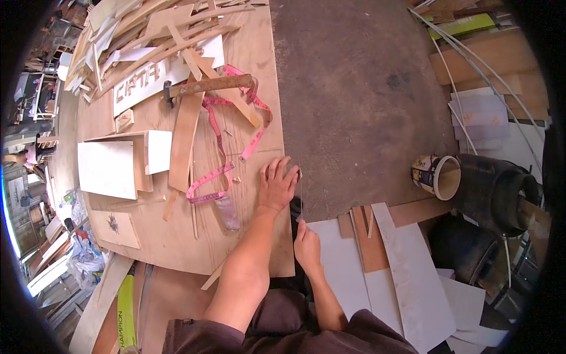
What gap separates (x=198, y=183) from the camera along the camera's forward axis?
1.690 ft

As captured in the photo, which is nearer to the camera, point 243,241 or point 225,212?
point 243,241

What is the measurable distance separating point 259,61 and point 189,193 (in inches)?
17.45

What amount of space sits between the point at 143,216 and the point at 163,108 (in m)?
0.418

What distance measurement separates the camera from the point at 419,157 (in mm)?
1148

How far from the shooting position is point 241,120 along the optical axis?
1.626ft

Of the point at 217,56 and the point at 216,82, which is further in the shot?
the point at 217,56

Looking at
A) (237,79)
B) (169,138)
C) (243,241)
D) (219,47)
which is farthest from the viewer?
(169,138)

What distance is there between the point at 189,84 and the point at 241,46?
0.200 metres

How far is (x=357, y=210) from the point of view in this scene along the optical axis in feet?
4.174

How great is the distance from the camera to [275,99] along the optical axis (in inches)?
18.85

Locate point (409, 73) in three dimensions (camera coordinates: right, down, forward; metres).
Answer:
(1.123, -0.845, 1.119)

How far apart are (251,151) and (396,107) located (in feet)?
4.269

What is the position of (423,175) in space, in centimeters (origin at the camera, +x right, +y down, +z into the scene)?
(106.7, 3.8, 104.2)

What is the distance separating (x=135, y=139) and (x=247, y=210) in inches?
17.40

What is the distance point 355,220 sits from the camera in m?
1.213

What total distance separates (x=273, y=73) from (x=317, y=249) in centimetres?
49.5

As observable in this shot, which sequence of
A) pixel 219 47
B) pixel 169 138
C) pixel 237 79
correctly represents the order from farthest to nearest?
pixel 169 138 > pixel 219 47 > pixel 237 79

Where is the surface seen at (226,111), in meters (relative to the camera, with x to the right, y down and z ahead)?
(-0.157, -0.172, 0.488)

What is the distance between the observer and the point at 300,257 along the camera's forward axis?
418 millimetres

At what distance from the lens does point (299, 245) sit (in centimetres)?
43.2

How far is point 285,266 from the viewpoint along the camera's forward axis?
0.542 m

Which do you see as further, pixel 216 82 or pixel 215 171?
pixel 215 171
